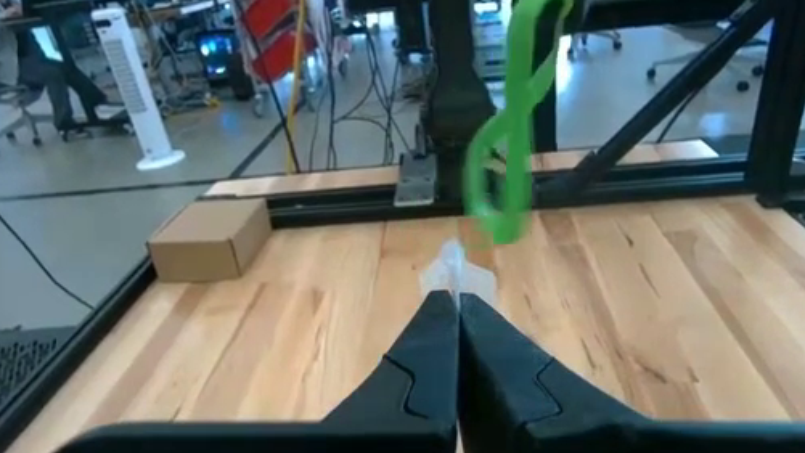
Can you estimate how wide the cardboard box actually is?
13 centimetres
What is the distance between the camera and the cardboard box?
58 centimetres
